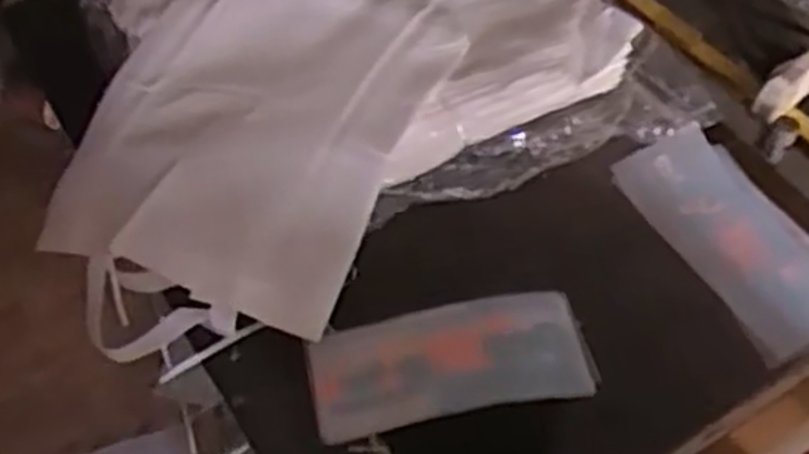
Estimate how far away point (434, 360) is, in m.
0.838
